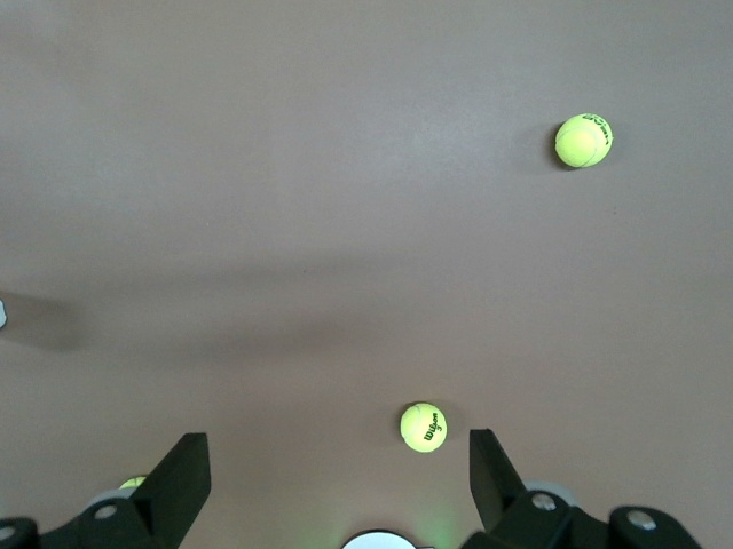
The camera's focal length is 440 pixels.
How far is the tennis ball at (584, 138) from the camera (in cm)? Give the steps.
True size ≈ 6.4 cm
Opposite edges: (584, 113), (584, 166)
Size in the image = 166 - 113 = 53 px
Distance from the camera = focal length · true size / size in the image = 440 · 6.4 / 53 = 53.1 cm
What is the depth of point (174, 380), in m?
0.683
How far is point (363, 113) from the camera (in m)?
0.598
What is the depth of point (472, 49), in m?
0.578
